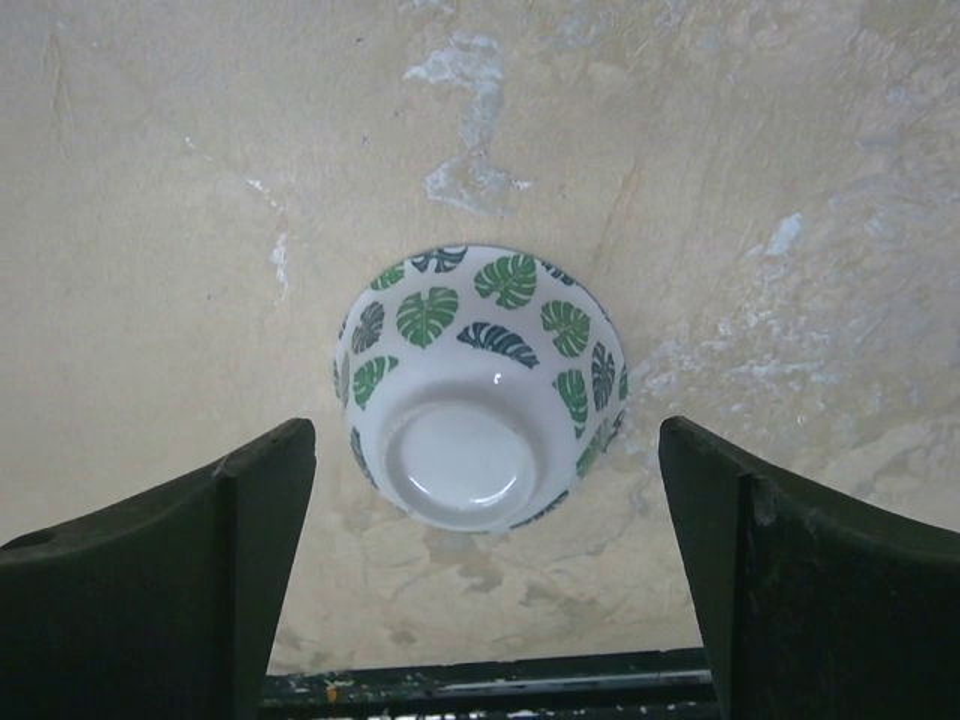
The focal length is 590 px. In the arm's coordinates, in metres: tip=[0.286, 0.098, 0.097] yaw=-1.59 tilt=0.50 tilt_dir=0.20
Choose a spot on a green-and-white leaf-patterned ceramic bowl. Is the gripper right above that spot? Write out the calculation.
Green-and-white leaf-patterned ceramic bowl: pixel (482, 368)
Going straight down, the gripper lands at: (502, 365)
Offset right in the image ≈ -0.007 m
Offset up in the image ≈ -0.001 m
Image right, in the arm's axes = (cos(yaw), sin(yaw)) = (cos(-1.59), sin(-1.59)) = (-0.019, -1.000)
Image up, in the arm's axes = (-sin(yaw), cos(yaw)) = (1.000, -0.019)
Move = offset right * image right + offset up * image up = -0.007 * (-0.019, -1.000) + (-0.001) * (1.000, -0.019) = (-0.001, 0.007) m
New position = tip + move = (0.286, 0.098) + (-0.001, 0.007) = (0.285, 0.105) m
Distance to move = sqrt((-0.001)^2 + 0.007^2) = 0.007 m
Lined up (within 0.02 m)? 0.007 < 0.02, so yes
